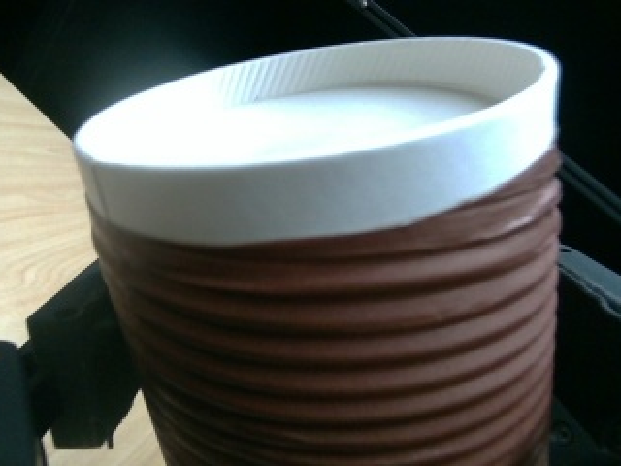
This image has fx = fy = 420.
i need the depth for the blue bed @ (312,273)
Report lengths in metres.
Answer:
I can't spot any blue bed.
cup visible? (yes/no)
Answer:
Yes
